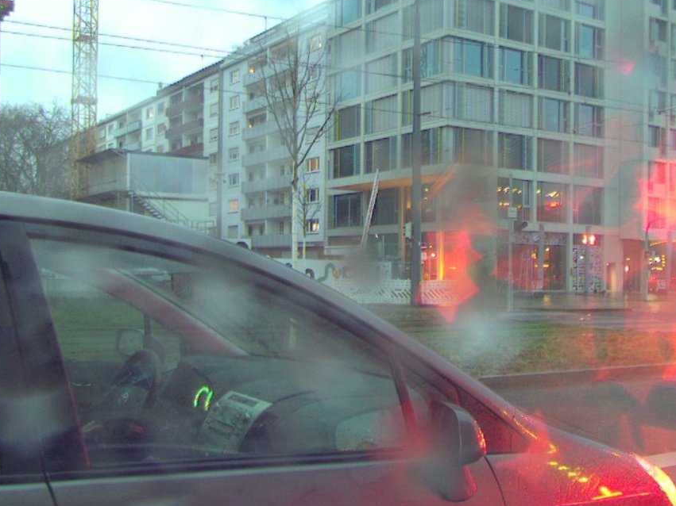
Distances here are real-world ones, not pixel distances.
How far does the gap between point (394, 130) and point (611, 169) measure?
64.7 feet

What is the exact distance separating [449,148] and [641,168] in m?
19.0

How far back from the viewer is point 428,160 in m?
57.6

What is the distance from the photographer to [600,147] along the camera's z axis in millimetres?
66947

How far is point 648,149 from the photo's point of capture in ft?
222

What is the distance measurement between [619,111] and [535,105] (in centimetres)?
957

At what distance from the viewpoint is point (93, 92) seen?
63.9m

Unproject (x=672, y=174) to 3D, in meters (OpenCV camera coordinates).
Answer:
(28.06, -6.48, 70.99)

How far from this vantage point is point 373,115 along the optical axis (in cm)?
6280

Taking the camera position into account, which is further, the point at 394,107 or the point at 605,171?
the point at 605,171

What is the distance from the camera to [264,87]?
1172cm

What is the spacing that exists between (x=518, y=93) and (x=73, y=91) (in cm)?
3546

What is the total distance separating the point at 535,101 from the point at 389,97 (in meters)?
11.1

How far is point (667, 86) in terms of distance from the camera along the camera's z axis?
227ft

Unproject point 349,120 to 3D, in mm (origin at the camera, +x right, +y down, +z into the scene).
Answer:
(772, -10562, 65412)

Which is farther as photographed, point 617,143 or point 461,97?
point 617,143

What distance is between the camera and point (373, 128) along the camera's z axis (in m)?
62.3

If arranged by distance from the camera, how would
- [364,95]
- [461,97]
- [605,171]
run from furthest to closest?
[605,171] → [364,95] → [461,97]

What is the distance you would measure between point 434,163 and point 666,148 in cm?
2374

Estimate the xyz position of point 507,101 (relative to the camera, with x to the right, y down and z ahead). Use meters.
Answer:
(12.51, -10.94, 60.99)

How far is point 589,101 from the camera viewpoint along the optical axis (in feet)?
219

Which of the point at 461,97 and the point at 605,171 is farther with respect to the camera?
the point at 605,171

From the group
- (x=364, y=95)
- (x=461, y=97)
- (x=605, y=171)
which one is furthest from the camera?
(x=605, y=171)
